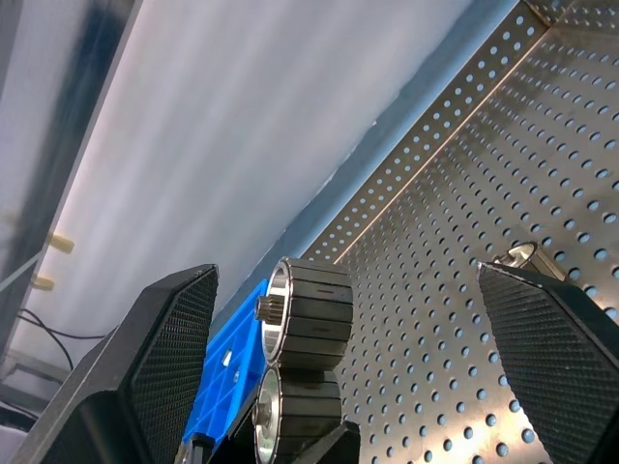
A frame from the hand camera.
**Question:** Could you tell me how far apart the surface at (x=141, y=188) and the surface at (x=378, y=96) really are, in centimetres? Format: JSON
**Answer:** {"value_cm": 46.3}

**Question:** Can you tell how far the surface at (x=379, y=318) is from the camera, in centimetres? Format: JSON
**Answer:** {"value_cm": 37.5}

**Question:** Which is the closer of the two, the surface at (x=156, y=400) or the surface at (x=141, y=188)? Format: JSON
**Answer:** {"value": "surface at (x=156, y=400)"}

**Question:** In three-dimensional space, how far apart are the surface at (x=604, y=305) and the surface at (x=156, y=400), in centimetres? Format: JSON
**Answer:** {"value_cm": 22.9}

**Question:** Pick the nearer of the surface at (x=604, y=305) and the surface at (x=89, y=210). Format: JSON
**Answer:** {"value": "surface at (x=604, y=305)"}

